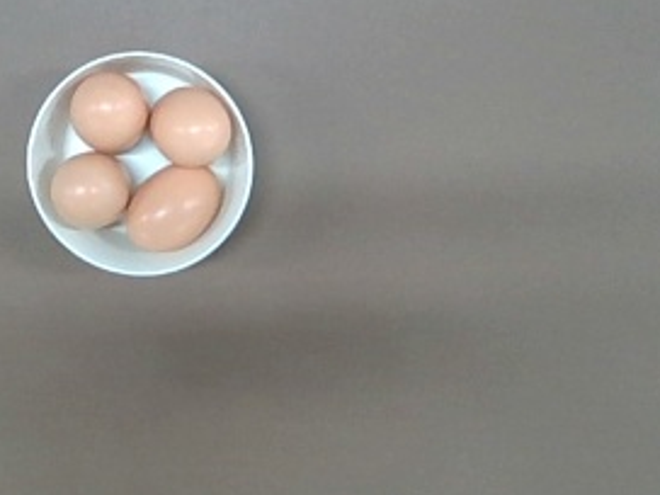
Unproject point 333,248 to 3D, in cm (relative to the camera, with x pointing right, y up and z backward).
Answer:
(0.0, 0.0, -54.8)

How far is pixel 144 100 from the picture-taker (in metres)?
0.475

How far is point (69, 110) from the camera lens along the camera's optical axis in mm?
489

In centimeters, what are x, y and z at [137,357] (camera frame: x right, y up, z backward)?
(-11.5, -6.5, -55.3)

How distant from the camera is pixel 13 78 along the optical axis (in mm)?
509

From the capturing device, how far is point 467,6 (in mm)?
524

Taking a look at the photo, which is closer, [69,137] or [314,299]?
[69,137]

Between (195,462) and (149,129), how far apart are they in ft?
0.676

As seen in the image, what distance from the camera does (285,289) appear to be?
551 mm

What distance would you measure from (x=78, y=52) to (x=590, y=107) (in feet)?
0.940

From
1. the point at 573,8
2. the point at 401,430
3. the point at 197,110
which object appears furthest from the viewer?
the point at 401,430

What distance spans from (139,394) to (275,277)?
0.108m

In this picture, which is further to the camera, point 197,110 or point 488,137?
point 488,137

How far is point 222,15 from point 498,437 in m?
0.294

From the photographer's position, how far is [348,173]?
53.9 cm

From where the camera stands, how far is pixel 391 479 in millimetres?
584

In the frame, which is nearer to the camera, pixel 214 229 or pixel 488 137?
pixel 214 229

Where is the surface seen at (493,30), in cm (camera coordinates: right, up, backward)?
(8.8, 12.0, -52.8)

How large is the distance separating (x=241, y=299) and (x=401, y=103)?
0.145 meters

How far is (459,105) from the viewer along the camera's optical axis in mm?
536

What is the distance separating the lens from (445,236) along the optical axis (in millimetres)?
553

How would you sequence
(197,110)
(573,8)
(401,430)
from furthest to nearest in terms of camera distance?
1. (401,430)
2. (573,8)
3. (197,110)

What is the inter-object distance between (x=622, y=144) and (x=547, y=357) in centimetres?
12.9
